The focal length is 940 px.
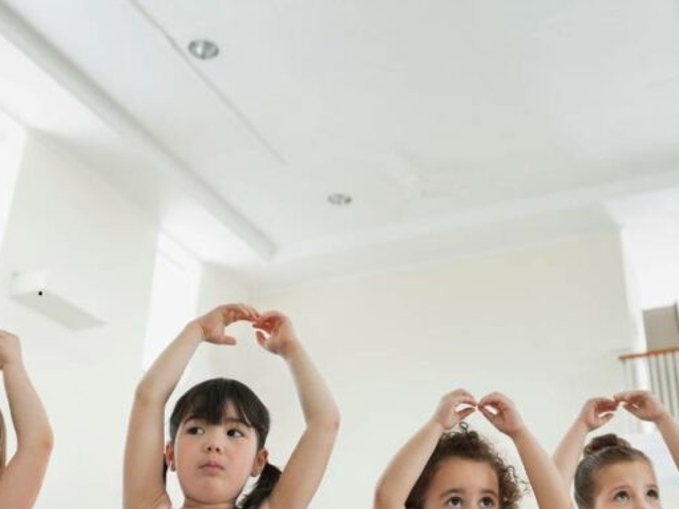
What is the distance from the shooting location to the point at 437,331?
40.1 ft

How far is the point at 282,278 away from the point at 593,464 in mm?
10564

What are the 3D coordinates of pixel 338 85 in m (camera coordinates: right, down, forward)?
(0.00, -1.69, 9.63)

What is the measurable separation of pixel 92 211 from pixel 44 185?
2.43 ft

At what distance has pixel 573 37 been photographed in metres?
8.78

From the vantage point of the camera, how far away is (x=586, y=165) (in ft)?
35.5

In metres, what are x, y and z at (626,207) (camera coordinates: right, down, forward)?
(3.49, -0.57, 11.19)

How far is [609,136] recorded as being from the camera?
33.6ft

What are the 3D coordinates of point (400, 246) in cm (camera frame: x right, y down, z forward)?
(80, -10, 1228)

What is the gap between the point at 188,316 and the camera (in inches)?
480

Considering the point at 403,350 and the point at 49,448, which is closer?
the point at 49,448

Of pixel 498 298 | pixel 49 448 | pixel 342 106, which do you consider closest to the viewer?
pixel 49 448

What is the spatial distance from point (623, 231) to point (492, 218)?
1.77 metres

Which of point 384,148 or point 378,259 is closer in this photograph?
point 384,148

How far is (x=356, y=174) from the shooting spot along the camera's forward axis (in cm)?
1111

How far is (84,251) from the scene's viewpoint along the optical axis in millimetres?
10317

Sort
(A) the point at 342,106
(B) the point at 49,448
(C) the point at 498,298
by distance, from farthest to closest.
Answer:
(C) the point at 498,298 > (A) the point at 342,106 > (B) the point at 49,448

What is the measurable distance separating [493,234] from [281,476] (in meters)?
9.73

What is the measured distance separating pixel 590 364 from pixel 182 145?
534 cm

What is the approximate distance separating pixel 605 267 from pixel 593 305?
0.51m

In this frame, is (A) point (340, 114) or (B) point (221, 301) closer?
(A) point (340, 114)

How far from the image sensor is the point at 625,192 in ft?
36.0

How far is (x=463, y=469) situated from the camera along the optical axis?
2472mm
